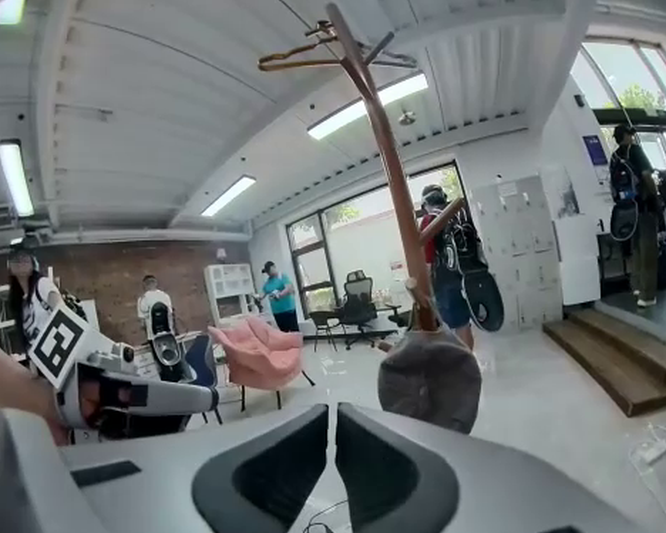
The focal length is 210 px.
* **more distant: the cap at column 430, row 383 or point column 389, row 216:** point column 389, row 216
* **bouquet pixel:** no bouquet visible
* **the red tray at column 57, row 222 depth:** no red tray visible
